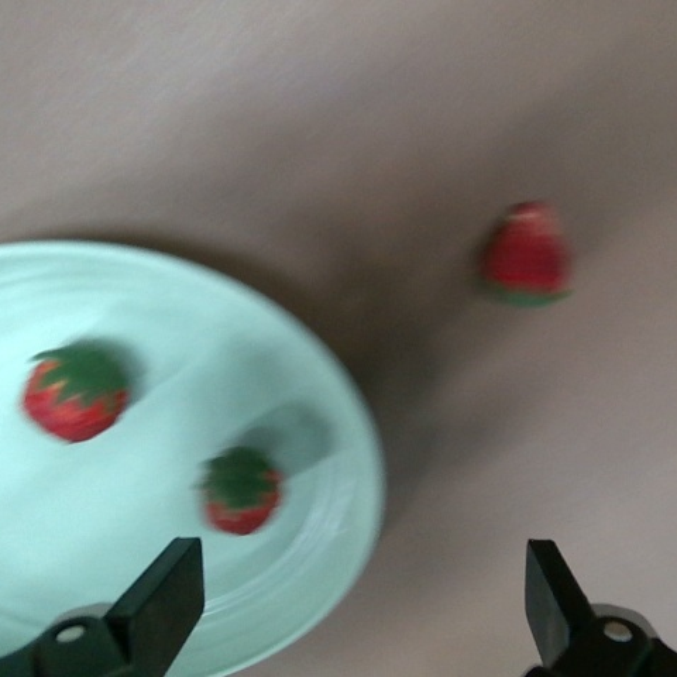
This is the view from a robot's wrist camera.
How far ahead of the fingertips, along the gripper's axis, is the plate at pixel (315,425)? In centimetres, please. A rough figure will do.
5

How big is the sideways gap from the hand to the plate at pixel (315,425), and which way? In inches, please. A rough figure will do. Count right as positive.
-1

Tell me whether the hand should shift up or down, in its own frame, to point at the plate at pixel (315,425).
up

